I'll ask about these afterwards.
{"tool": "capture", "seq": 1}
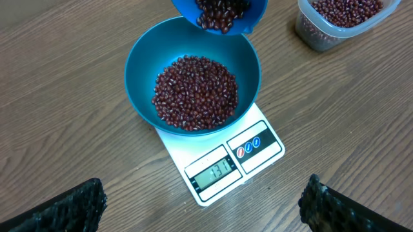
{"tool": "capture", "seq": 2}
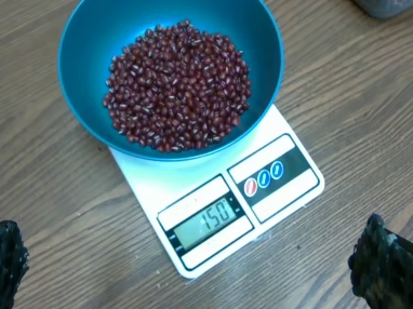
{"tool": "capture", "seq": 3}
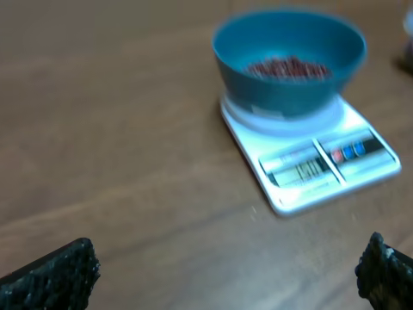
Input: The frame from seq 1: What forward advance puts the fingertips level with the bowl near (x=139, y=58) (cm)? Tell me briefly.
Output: Around 21.7 centimeters forward.
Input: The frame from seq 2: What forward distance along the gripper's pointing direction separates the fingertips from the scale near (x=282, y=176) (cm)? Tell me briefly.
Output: Around 19.2 centimeters forward.
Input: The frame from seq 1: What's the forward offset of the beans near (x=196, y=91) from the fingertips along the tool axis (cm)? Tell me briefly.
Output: Around 21.5 centimeters forward.
